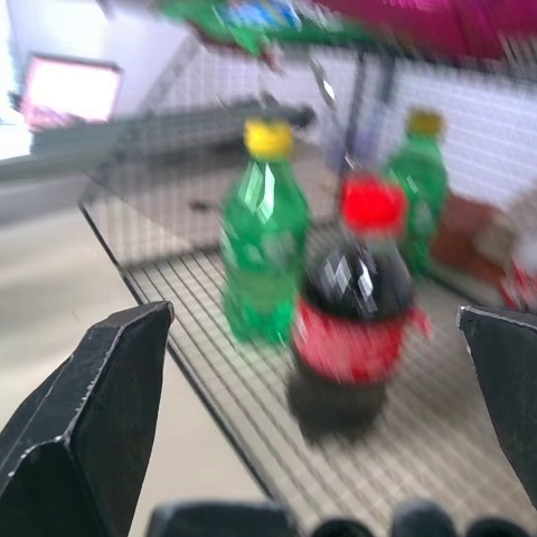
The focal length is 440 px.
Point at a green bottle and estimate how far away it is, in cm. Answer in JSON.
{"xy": [266, 212], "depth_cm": 28.7}
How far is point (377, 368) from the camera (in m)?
0.250
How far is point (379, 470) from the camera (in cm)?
25.2
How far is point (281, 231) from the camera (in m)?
0.295
